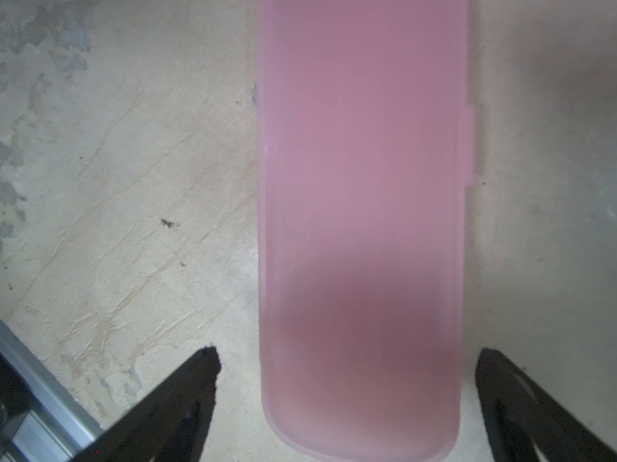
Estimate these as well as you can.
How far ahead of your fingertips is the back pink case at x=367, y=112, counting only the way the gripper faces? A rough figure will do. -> That'd be 6 cm.
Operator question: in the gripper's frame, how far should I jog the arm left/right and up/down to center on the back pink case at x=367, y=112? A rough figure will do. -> Move the gripper 1 cm to the right and 7 cm up.
